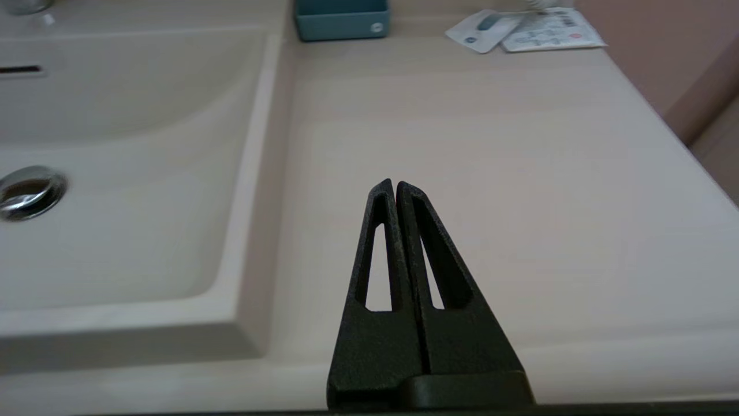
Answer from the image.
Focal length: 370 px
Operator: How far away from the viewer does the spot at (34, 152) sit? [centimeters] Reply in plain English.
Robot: Maybe 45 centimetres.
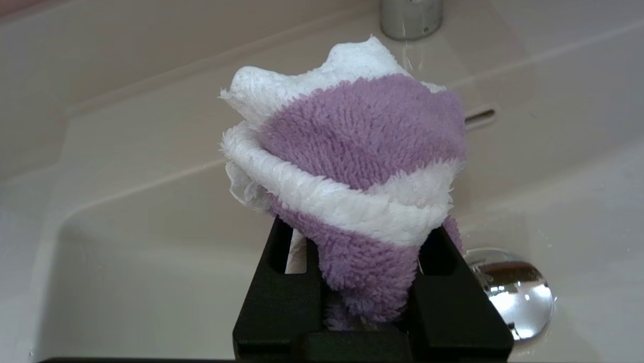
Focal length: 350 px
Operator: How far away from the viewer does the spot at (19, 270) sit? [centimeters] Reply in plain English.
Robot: Maybe 34 centimetres.
